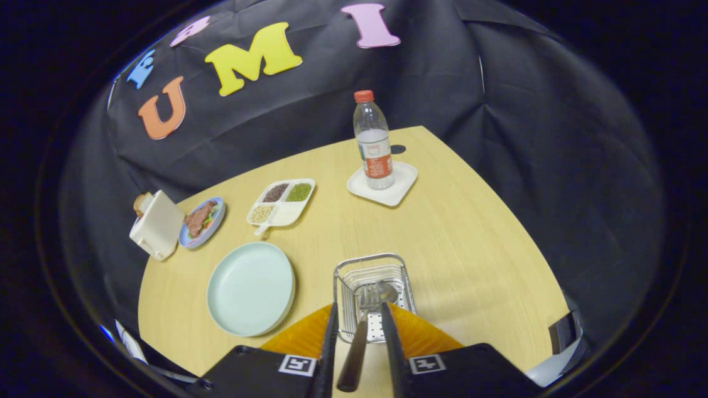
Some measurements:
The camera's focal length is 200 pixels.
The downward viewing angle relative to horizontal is 42 deg.
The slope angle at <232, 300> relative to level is 5 deg.
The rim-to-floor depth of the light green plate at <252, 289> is 0.020 m.
